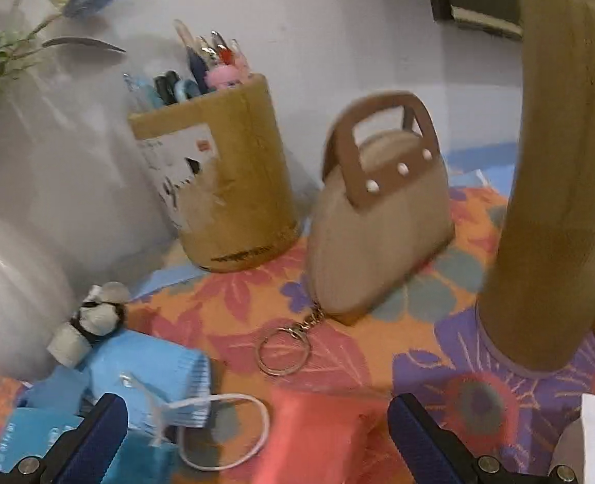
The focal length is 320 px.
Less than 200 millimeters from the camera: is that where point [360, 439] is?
yes
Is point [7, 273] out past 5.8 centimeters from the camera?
yes
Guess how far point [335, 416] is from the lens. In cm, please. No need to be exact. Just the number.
11
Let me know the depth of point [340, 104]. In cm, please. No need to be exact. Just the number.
28
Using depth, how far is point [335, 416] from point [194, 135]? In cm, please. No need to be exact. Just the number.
16
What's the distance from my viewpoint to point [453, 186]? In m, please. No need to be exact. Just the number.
0.27
